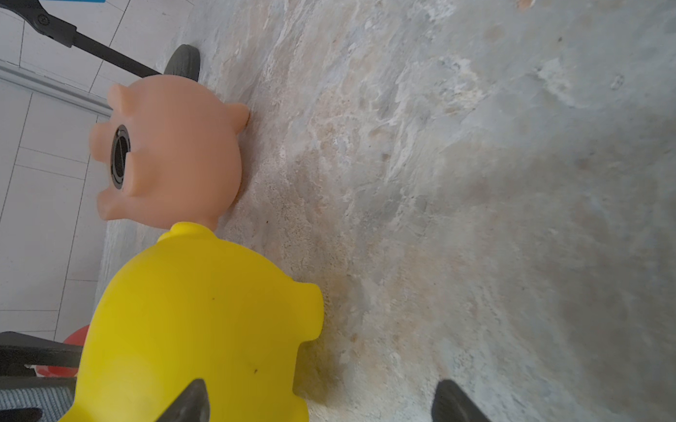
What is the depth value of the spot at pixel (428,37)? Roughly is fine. It's about 7in away.
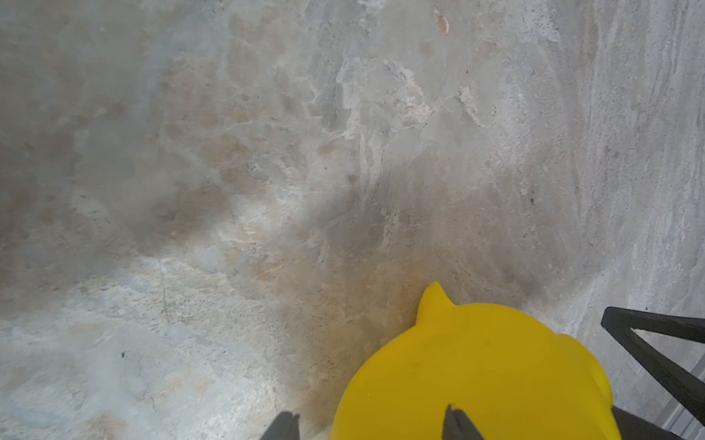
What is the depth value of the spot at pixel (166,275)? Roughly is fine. It's about 5in away.
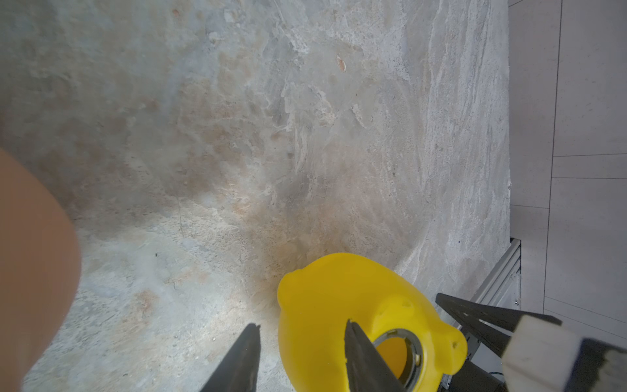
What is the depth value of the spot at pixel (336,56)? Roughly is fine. It's about 7in away.
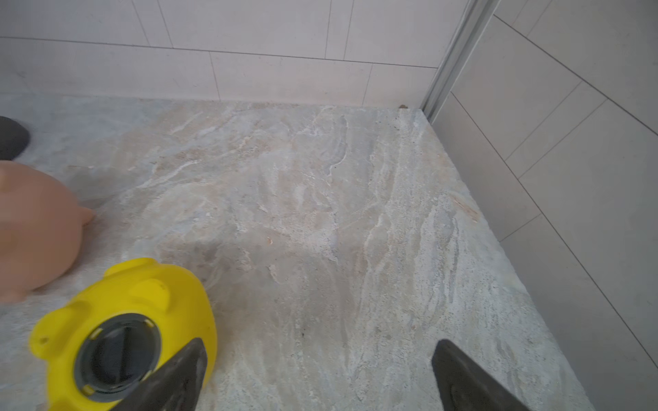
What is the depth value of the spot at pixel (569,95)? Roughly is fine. It's about 11in away.
